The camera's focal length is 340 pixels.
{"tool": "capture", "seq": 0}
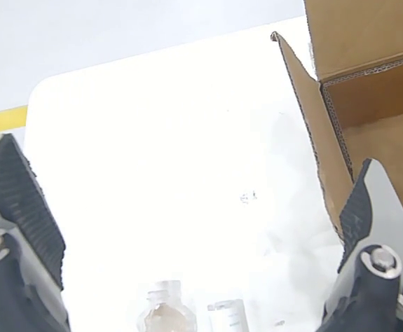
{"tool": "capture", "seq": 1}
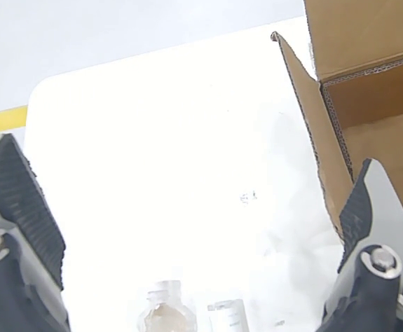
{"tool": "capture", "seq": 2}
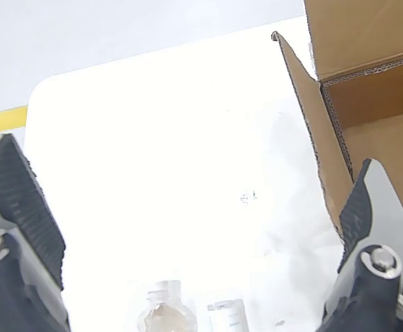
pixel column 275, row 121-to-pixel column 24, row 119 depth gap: 91.1 centimeters
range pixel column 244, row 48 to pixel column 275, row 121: 13.9 centimeters
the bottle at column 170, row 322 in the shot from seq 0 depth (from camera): 47.6 centimeters
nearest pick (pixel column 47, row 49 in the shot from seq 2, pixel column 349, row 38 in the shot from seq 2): pixel column 349, row 38 in the shot from seq 2
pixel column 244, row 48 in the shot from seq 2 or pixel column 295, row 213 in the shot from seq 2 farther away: pixel column 244, row 48 in the shot from seq 2
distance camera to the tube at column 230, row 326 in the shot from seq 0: 42.2 centimeters
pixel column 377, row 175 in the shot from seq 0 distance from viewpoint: 10.9 centimeters
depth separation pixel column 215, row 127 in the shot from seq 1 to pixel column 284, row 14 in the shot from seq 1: 69.1 centimeters
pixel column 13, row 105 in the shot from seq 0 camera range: 144.9 centimeters
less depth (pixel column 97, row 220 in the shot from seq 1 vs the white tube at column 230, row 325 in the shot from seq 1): the white tube at column 230, row 325 in the shot from seq 1
